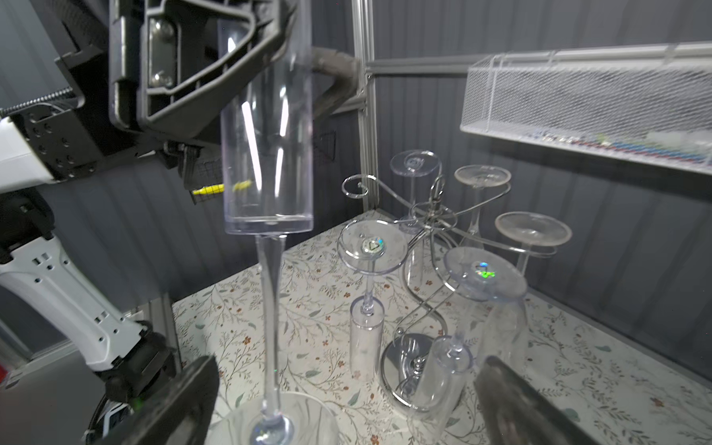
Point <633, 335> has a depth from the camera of 55.3 cm.
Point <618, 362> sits 50.0 cm from the camera.
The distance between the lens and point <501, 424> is 8.8 cm.
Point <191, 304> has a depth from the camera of 69.4 cm.
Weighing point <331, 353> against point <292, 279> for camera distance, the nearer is point <331, 353>.
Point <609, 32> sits 42.8 cm from the camera.
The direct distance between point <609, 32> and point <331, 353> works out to 70.7 cm.
